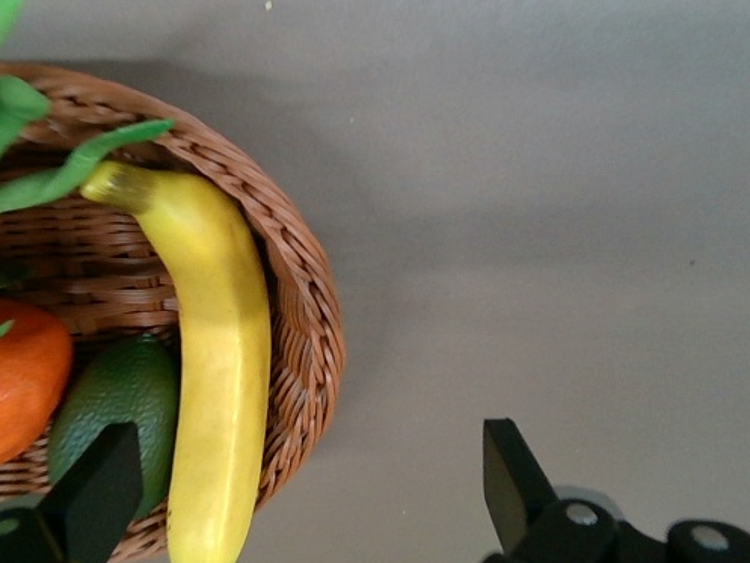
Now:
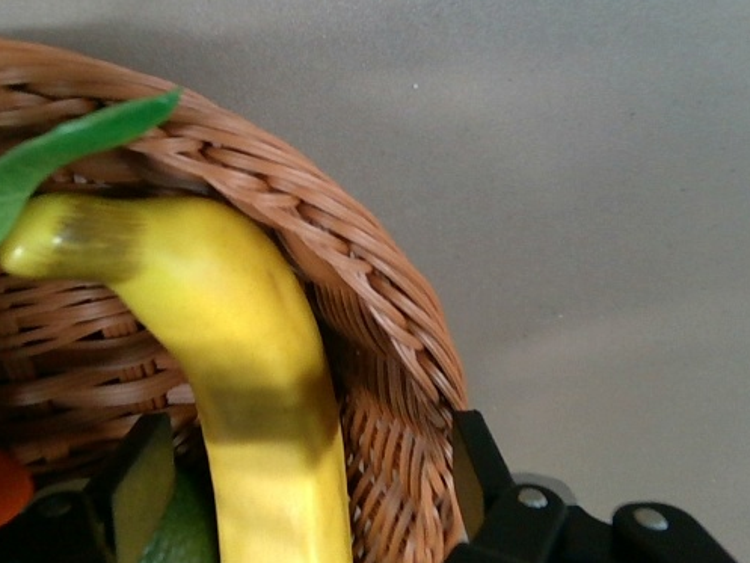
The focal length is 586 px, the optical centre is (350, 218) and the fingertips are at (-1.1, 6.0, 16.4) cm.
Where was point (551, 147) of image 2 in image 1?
[448, 172]
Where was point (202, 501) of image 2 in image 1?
[174, 368]
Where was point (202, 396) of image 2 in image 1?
[180, 292]
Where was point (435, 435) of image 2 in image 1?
[318, 340]
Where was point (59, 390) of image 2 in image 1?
[96, 287]
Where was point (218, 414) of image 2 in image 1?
[188, 304]
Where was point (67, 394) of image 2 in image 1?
[101, 291]
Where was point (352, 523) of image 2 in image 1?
[270, 403]
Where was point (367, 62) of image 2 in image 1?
[319, 102]
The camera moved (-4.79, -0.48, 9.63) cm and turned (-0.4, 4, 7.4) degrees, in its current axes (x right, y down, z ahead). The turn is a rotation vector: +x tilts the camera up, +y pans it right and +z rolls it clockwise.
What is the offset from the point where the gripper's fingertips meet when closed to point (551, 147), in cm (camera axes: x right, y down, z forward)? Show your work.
Match in image 1: (448, 172)
Lens distortion: small
Corrected for the turn = (448, 172) rotated by (0.4, -4, -7.4) degrees = (400, 159)
Parallax in x = 400 - 551 = -151 px
Pixels from centre = 400 - 350 = 50 px
Depth = (focal length * move right - pixels from centre * move ahead) / parallax = (586 * (-4.79) - 50 * 9.63) / (-151) = (-2806.94 - 481.5) / (-151) = -3288.44 / (-151) = 21.8 cm
Right of the camera = (x - centre x) * depth / focal length = (551 - 350) * 21.8 / 586 = 7.5 cm
Down from the camera = (y - centre y) * depth / focal length = (147 - 218) * 21.8 / 586 = -2.6 cm
From the fingertips = (right, down, depth) - fingertips = (7.5, -2.6, 21.8) - (-1.1, 6.0, 16.4) = (8.6, -8.6, 5.4) cm
Would the fingertips close on that exact spot? no
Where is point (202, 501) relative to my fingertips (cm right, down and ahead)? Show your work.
Match in image 1: (174, 368)
Lens distortion: small
Corrected for the turn = (174, 368) rotated by (0.4, -4, -7.4) degrees = (150, 392)
Parallax in y = 392 - 501 = -109 px
Pixels from centre = 392 - 218 = 174 px
Depth = (focal length * move down - pixels from centre * move ahead) / parallax = (586 * (-0.48) - 174 * 9.63) / (-109) = (-281.28 - 1675.62) / (-109) = -1956.9 / (-109) = 18.0 cm
Right of the camera = (x - centre x) * depth / focal length = (202 - 350) * 18.0 / 586 = -4.5 cm
Down from the camera = (y - centre y) * depth / focal length = (501 - 218) * 18.0 / 586 = 8.7 cm
From the fingertips = (right, down, depth) - fingertips = (-4.5, 8.7, 18.0) - (-1.1, 6.0, 16.4) = (-3.4, 2.7, 1.6) cm
Would the fingertips close on that exact spot? no
